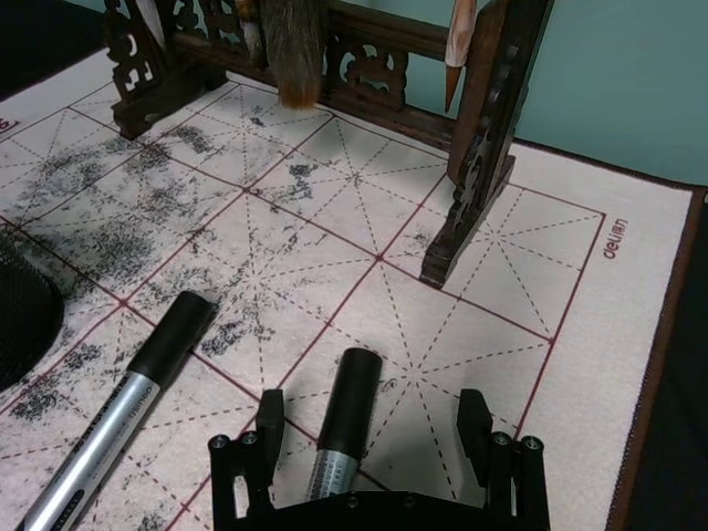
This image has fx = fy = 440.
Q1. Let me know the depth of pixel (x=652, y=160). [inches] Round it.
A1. Around 11 inches

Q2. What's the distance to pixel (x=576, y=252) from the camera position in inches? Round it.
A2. Around 10 inches

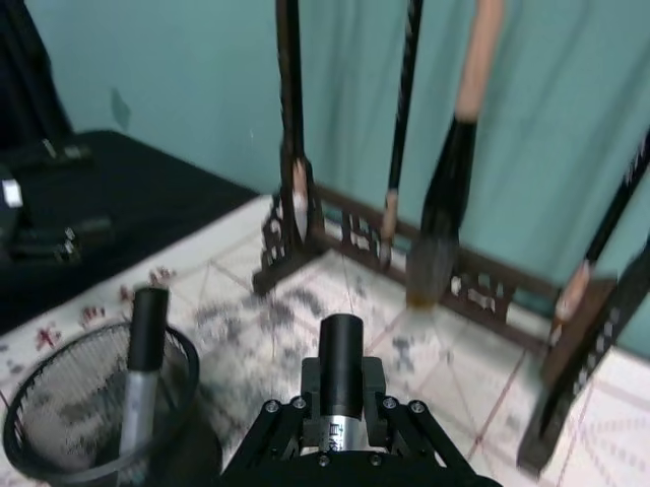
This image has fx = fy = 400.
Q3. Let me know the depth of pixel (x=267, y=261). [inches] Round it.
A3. Around 13 inches

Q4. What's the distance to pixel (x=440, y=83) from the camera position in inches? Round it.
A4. Around 13 inches

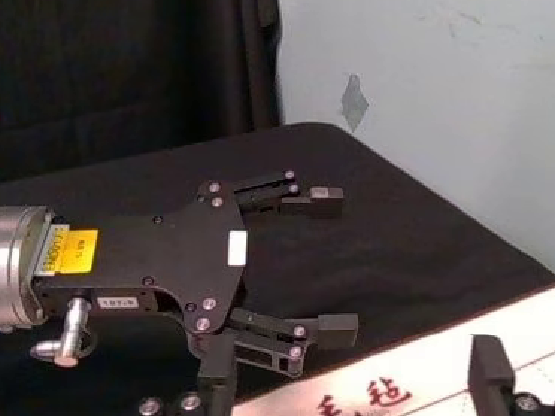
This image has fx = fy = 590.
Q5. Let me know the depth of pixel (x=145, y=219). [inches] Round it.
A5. Around 12 inches

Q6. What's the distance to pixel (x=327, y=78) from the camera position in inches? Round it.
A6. Around 29 inches

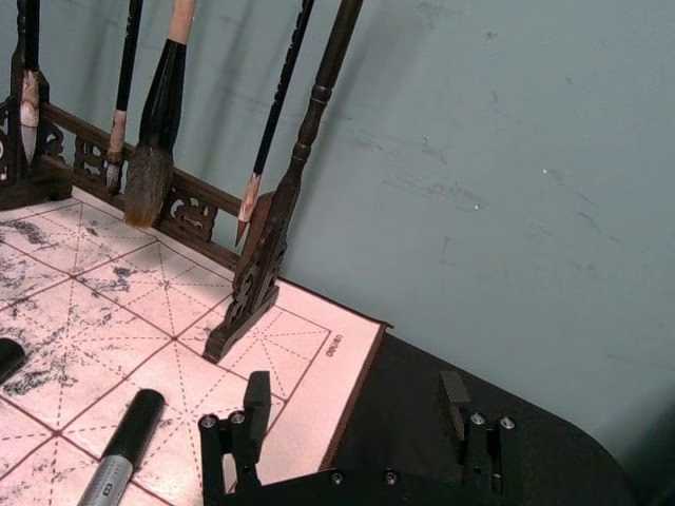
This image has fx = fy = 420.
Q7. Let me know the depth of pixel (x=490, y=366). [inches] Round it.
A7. Around 17 inches

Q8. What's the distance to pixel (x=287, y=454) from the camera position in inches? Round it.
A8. Around 10 inches

